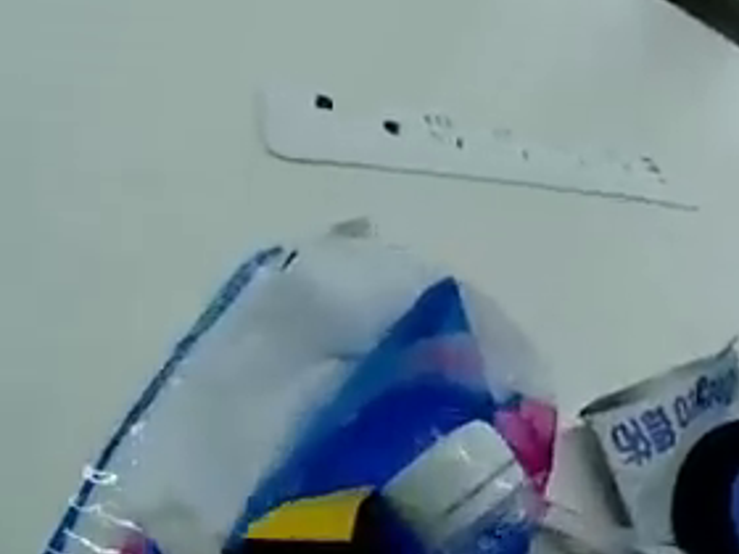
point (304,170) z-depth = 21.4 centimetres
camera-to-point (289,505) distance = 10.6 centimetres
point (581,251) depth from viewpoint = 24.7 centimetres
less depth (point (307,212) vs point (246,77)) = Point (307,212)
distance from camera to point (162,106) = 20.6 centimetres
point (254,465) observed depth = 13.4 centimetres
